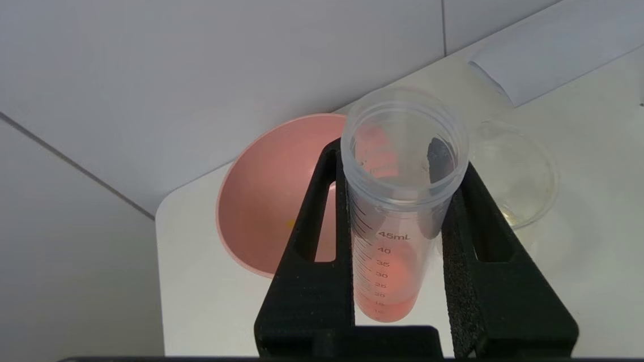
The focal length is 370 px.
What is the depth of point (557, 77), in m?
0.39
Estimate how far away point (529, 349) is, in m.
0.06
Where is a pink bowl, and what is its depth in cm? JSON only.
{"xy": [265, 183], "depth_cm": 34.2}
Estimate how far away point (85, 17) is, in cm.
26.4
